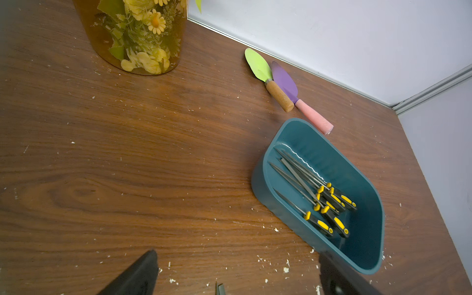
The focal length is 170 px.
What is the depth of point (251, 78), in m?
0.393
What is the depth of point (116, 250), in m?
0.193
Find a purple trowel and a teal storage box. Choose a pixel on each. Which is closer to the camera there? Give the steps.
Purple trowel: pixel (282, 78), depth ≈ 42.4 cm
Teal storage box: pixel (297, 138), depth ≈ 33.0 cm
Comparison: 33.0 < 42.4
Answer: teal storage box
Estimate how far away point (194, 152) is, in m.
0.274
